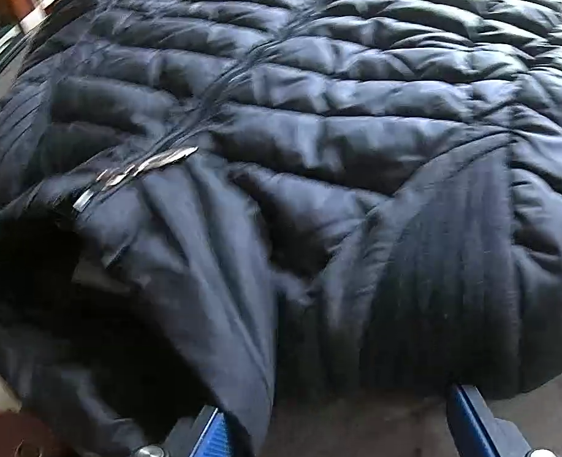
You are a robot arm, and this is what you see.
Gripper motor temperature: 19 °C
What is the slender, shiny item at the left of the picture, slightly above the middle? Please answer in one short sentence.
It appears to be a metallic zipper or its pull.
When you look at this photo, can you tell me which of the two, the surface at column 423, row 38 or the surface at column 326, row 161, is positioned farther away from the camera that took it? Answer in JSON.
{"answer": "surface at column 423, row 38"}
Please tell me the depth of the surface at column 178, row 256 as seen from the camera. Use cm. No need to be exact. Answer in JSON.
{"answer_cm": 11}
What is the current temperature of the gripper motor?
19 °C
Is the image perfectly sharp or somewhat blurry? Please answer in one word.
Blurry
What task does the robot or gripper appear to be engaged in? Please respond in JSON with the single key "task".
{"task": "handling or folding a garment"}
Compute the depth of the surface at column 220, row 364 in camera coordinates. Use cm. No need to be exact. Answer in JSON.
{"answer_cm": 10}
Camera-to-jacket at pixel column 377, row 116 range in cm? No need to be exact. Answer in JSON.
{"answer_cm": 14}
